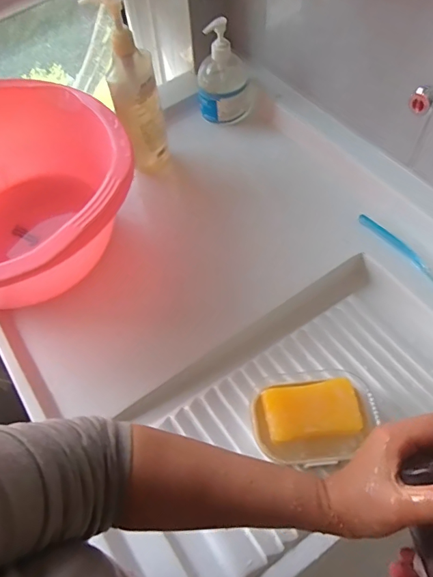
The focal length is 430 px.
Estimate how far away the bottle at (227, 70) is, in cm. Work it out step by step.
Edge pixels: (215, 18), (231, 123)
Physical size ≈ 18.5 cm
Apparent size = √((231 - 215)² + (123 - 18)²) = 106 px
Depth = focal length × physical size / apparent size = 430 × 18.5 / 106 = 75.0 cm
